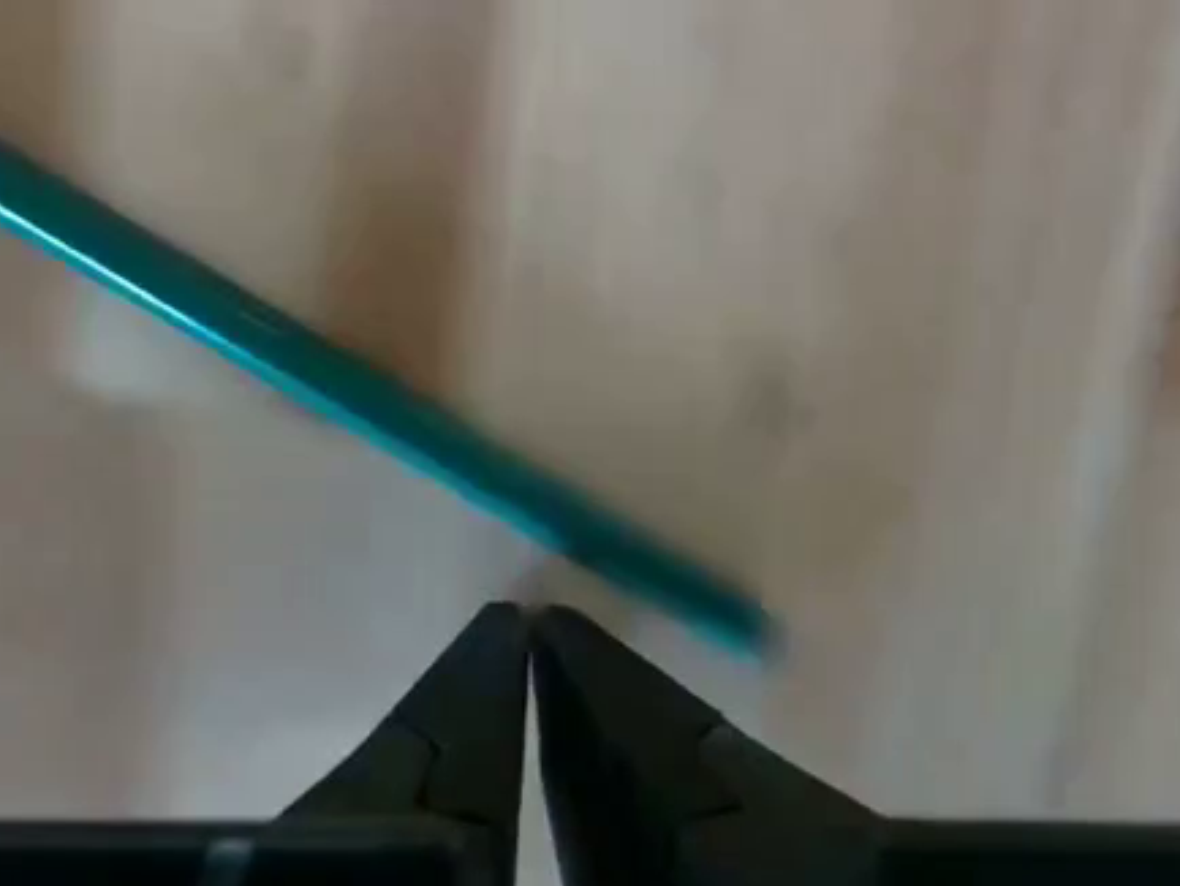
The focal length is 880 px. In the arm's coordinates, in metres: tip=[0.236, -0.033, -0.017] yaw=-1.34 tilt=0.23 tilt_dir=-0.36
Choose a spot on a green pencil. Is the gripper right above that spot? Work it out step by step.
Green pencil: at (216, 313)
Spot straight below the gripper: (544, 650)
Offset right in the picture ≈ -0.038 m
Offset up in the picture ≈ 0.041 m
Picture right, in the arm's axes = (cos(yaw), sin(yaw)) = (cos(-1.34), sin(-1.34)) = (0.229, -0.973)
Picture up, in the arm's axes = (-sin(yaw), cos(yaw)) = (0.973, 0.229)
Move = offset right × picture right + offset up × picture up = -0.038 × (0.229, -0.973) + 0.041 × (0.973, 0.229) = (0.031, 0.046) m
New position = tip + move = (0.236, -0.033) + (0.031, 0.046) = (0.267, 0.013) m
Length of the move = √(0.031² + 0.046²) = 0.055 m
Lined up (within 0.02 m)? 0.055 ≥ 0.02, so no
